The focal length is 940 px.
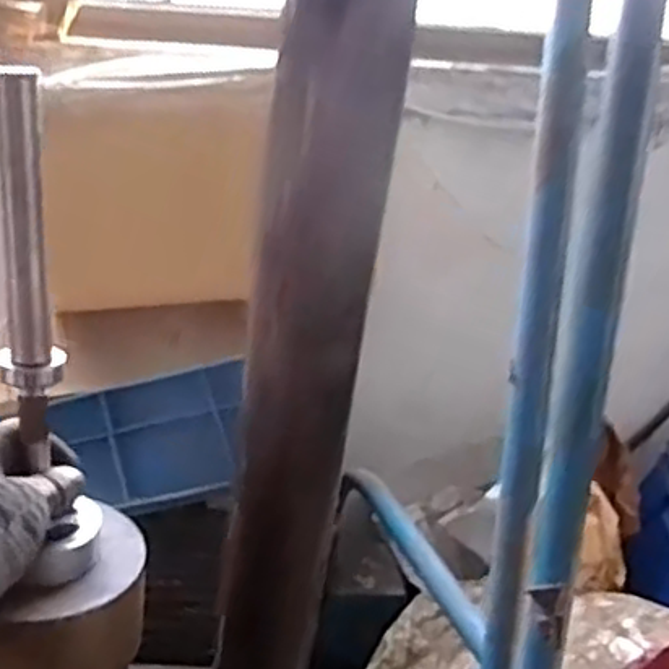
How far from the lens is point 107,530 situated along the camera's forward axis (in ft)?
1.947

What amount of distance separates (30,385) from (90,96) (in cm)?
42.4

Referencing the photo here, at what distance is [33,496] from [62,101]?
46.9 cm

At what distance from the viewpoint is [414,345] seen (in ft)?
3.990

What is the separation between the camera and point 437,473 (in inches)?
48.61

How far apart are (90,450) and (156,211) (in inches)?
9.32

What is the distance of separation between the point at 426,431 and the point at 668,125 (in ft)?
1.395

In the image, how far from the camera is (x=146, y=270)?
928mm

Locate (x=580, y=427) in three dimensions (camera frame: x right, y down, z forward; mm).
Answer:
(136, 56, 560)

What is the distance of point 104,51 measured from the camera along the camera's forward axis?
3.402 ft

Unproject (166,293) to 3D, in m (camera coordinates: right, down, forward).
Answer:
(-0.167, -0.039, 0.934)

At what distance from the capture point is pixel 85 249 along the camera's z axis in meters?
0.909

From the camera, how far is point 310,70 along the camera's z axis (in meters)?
0.477

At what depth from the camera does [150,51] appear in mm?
1043

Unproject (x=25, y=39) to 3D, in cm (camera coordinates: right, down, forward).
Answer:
(-31.8, -29.4, 99.6)

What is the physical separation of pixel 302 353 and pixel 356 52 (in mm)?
147

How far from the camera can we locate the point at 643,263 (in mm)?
1239
